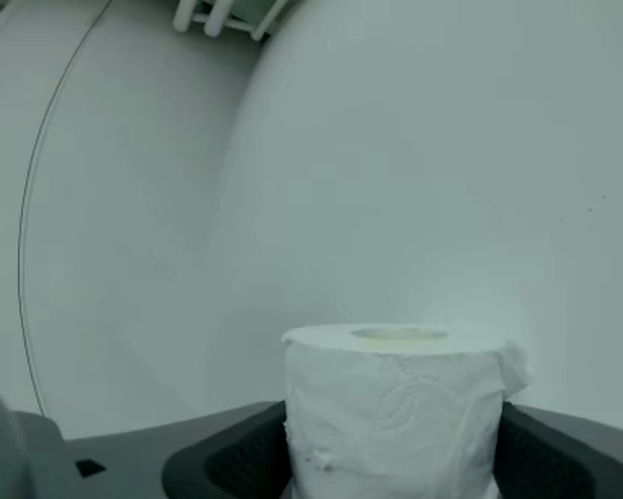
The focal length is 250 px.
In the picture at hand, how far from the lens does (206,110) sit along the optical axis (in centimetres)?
121.7

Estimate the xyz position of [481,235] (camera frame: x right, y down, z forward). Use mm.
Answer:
(88, -10, 109)

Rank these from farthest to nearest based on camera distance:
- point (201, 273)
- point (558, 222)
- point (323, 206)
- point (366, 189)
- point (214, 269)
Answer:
point (201, 273) → point (214, 269) → point (323, 206) → point (366, 189) → point (558, 222)

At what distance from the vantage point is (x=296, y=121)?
398 mm

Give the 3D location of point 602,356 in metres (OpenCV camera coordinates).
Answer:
(0.112, 0.041, 0.047)

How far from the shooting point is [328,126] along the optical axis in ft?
0.961

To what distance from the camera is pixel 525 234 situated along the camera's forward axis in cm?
8.9

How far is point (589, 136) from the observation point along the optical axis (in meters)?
0.066

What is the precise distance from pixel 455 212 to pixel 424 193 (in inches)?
1.16

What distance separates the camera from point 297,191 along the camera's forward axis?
323 mm

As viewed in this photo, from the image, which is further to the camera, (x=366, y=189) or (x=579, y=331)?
(x=366, y=189)

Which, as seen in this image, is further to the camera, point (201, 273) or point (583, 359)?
point (201, 273)

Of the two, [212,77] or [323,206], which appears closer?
[323,206]

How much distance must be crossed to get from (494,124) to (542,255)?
3.36 inches

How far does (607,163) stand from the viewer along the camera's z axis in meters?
0.058

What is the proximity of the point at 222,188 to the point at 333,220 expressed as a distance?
77.6 cm

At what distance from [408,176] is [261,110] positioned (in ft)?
2.135

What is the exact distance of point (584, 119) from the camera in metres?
0.068

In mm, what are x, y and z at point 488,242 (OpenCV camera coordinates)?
(90, -6, 105)

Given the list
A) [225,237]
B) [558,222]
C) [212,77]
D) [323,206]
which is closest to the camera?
[558,222]

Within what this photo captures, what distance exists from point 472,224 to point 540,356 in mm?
78

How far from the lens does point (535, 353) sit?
0.237ft

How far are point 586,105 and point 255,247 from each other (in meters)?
0.430
